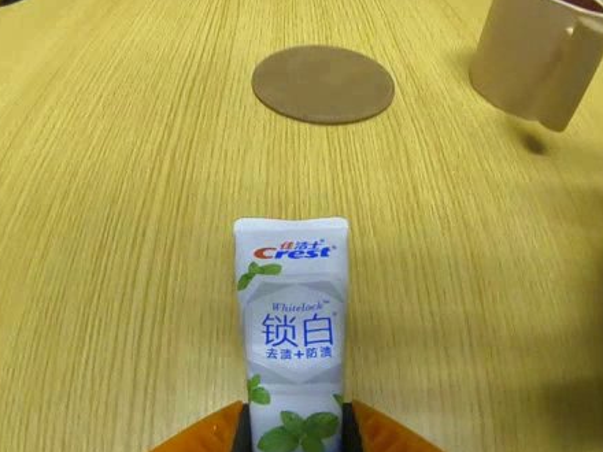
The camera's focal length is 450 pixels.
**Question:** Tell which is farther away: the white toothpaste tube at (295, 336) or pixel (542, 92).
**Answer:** pixel (542, 92)

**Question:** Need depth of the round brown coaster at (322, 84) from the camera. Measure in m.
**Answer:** about 0.276 meters

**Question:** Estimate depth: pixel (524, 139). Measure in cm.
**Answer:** about 26.1 centimeters

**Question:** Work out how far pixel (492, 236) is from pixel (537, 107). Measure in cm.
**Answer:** about 11.6 centimeters

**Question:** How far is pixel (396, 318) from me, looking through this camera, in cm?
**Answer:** about 18.3 centimeters

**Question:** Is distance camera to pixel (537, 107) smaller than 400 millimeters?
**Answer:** yep

